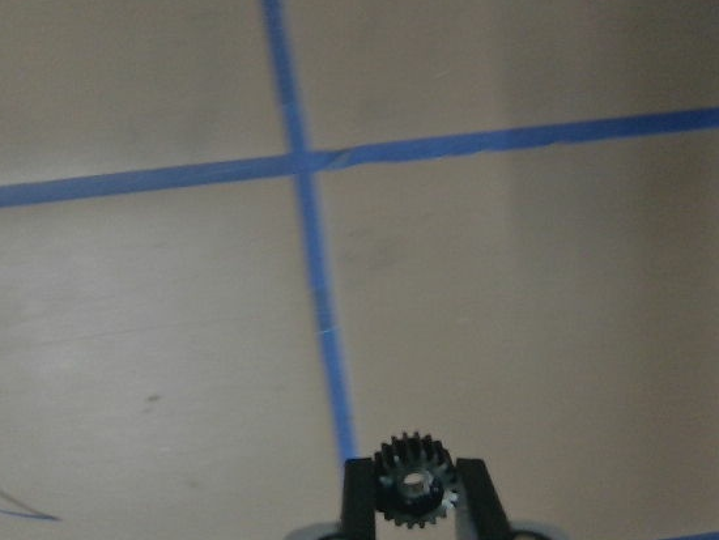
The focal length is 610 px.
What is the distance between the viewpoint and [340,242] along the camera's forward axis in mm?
299

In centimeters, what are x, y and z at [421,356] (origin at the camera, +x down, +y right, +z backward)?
(4.5, 3.2, -31.4)

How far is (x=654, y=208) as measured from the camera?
0.30 m

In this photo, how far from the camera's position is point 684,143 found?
0.966 ft

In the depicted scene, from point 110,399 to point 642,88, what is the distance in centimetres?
30.4

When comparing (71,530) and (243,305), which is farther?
(71,530)

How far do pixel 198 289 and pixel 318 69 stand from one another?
0.393ft

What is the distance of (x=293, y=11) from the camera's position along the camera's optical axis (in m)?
0.27

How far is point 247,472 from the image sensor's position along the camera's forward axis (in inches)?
12.79

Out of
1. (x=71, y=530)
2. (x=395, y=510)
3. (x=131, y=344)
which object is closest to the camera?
(x=395, y=510)

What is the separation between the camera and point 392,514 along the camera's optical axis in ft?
0.44

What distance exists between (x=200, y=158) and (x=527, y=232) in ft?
0.53

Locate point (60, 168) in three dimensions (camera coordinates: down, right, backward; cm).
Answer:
(-4.7, -13.9, -28.5)

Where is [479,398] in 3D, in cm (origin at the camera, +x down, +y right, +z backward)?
(6.8, 6.3, -32.1)

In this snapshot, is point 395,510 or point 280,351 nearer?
point 395,510

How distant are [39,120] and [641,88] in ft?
0.92

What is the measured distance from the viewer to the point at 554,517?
1.113 ft

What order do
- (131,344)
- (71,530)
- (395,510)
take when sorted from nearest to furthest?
(395,510), (131,344), (71,530)

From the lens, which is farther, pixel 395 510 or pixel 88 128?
pixel 88 128

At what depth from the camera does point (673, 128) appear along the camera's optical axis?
29.3cm

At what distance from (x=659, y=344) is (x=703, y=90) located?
0.422 feet

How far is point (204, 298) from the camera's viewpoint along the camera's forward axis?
30.2cm

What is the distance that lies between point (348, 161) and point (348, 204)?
0.02m
